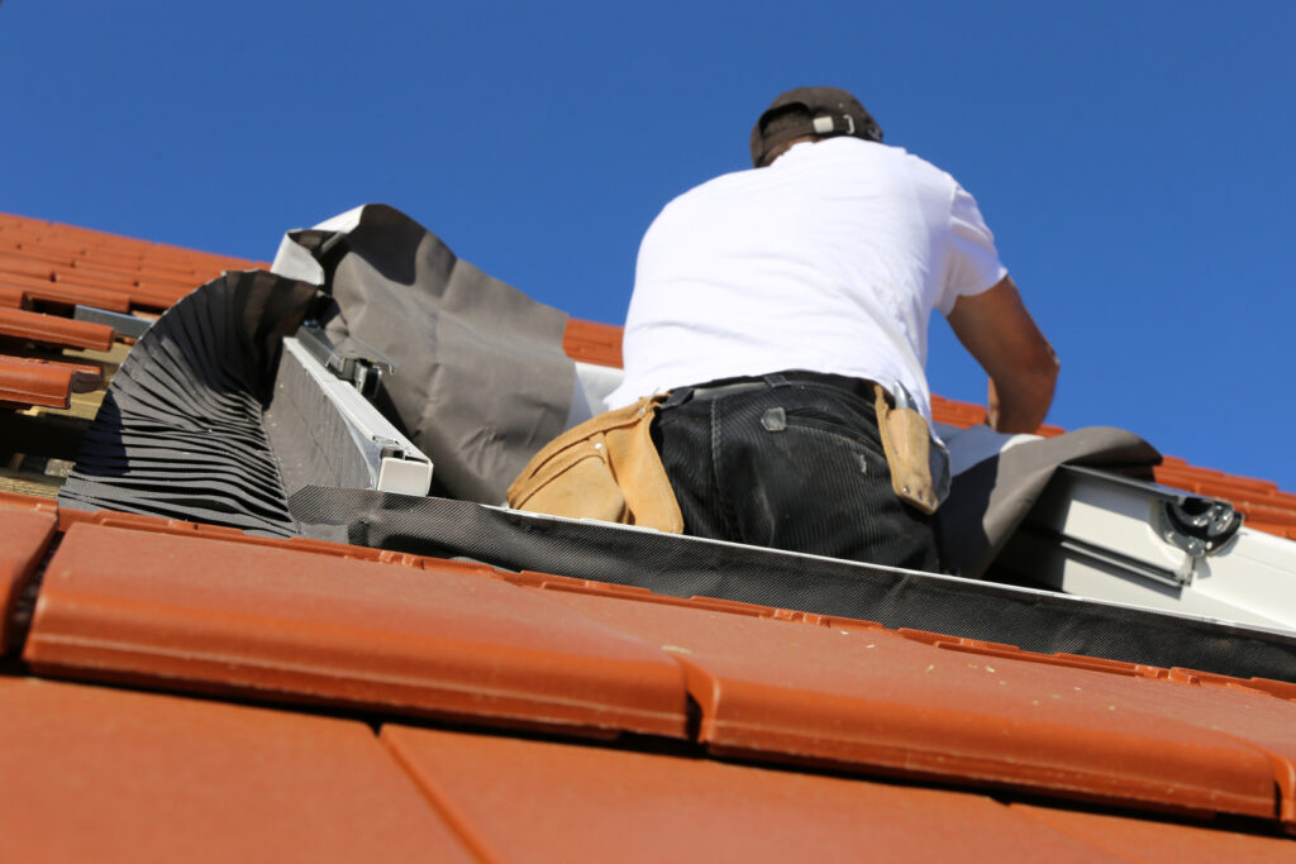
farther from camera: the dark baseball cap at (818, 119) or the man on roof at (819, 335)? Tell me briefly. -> It's the dark baseball cap.
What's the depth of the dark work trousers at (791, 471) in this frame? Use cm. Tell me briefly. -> Approximately 207cm.
